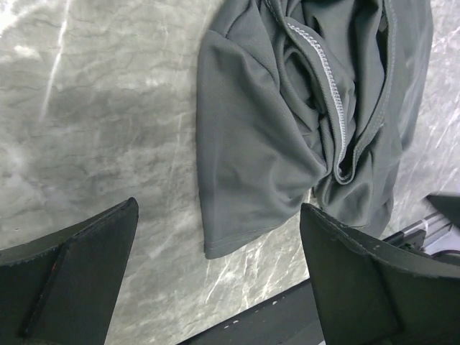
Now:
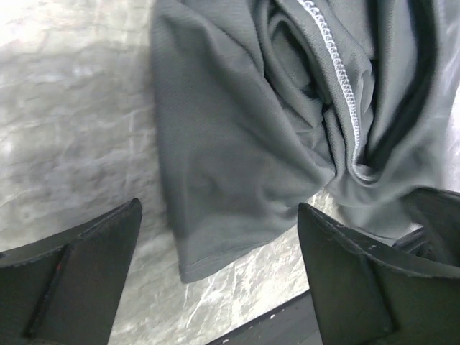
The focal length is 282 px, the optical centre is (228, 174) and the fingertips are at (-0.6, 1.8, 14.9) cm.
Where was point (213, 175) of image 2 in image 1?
[235, 167]
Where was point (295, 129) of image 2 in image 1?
[300, 131]
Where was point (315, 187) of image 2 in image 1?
[312, 179]
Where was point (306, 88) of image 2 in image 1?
[307, 101]
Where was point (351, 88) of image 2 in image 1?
[341, 100]
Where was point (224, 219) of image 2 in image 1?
[241, 205]
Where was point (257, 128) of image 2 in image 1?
[272, 129]
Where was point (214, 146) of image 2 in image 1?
[238, 143]
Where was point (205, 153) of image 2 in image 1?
[231, 149]
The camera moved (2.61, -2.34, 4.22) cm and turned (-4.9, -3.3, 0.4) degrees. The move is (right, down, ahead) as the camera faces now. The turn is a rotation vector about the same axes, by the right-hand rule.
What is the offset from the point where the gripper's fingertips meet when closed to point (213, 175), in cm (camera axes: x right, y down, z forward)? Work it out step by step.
Match in image 1: (235, 167)
Lens distortion: small
Corrected for the turn = (235, 167) rotated by (4.9, 3.3, -0.4) degrees = (251, 143)
Parallax in x = 251 - 213 = 38 px
Pixels from centre = 251 - 228 = 23 px
Depth = (focal length × move right - pixels from centre × move ahead) / parallax = (282 × 2.61 - 23 × 4.22) / 38 = (736.02 - 97.06) / 38 = 638.96 / 38 = 16.8 cm
Right of the camera = (x - centre x) × depth / focal length = (213 - 228) × 16.8 / 282 = -0.9 cm
Down from the camera = (y - centre y) × depth / focal length = (175 - 174) × 16.8 / 282 = 0.1 cm
Offset = (right, down, depth) - fingertips = (-0.9, 0.1, 16.8) - (-0.6, 1.8, 14.9) = (-0.3, -1.7, 1.9) cm
Would closing now pinch that exact spot? no
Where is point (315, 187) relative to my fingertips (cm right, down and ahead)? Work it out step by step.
Match in image 1: (312, 179)
Lens distortion: small
Corrected for the turn = (312, 179) rotated by (4.9, 3.3, -0.4) degrees = (330, 154)
Parallax in y = 154 - 187 = -33 px
Pixels from centre = 154 - 174 = -20 px
Depth = (focal length × move down - pixels from centre × move ahead) / parallax = (282 × (-2.34) - (-20) × 4.22) / (-33) = (-659.88 - (-84.4)) / (-33) = -575.48 / (-33) = 17.4 cm
Right of the camera = (x - centre x) × depth / focal length = (315 - 228) × 17.4 / 282 = 5.4 cm
Down from the camera = (y - centre y) × depth / focal length = (187 - 174) × 17.4 / 282 = 0.8 cm
Offset = (right, down, depth) - fingertips = (5.4, 0.8, 17.4) - (-0.6, 1.8, 14.9) = (6.0, -1.0, 2.5) cm
Would closing now pinch that exact spot? no
